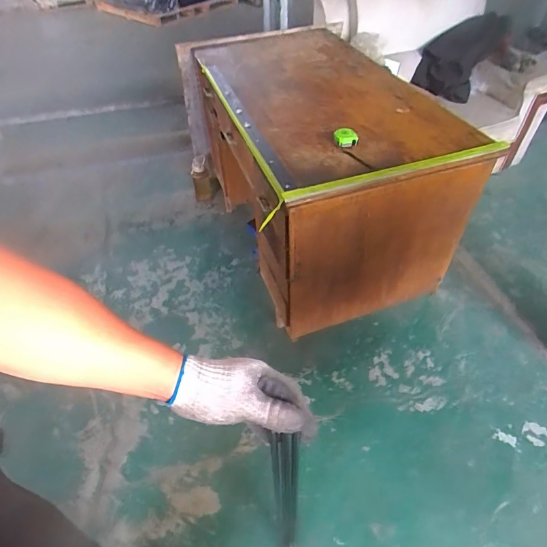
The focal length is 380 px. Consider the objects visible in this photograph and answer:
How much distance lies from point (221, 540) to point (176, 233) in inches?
56.84

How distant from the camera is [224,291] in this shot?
5.878ft

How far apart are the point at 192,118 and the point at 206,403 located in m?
1.90

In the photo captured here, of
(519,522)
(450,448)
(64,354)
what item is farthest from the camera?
(450,448)

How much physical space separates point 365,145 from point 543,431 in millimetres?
1130

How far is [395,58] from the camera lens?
2.14 m

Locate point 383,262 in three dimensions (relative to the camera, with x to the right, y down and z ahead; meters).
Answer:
(0.350, -0.036, 1.208)

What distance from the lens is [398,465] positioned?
1.21 m

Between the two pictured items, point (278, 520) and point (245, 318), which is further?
point (245, 318)

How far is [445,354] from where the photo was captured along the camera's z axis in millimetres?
1502

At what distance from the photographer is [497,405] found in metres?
1.36

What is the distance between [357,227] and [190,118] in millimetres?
1361

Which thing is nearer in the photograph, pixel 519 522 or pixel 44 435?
pixel 519 522

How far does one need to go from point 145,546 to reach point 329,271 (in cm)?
94.9

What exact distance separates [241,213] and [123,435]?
122.7cm

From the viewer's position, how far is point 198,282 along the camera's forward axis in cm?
179.7

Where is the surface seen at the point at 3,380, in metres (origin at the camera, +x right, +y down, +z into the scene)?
(-1.026, 0.407, 1.444)

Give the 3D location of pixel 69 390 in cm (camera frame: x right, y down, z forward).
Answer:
(-74.6, 43.0, 139.1)

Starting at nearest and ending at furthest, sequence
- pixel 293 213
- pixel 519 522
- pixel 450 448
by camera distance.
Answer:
pixel 293 213 → pixel 519 522 → pixel 450 448

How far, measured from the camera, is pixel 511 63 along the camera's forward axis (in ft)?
6.76

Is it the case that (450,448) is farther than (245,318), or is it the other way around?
(245,318)

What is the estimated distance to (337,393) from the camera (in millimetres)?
1402

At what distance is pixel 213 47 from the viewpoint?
72.91 inches
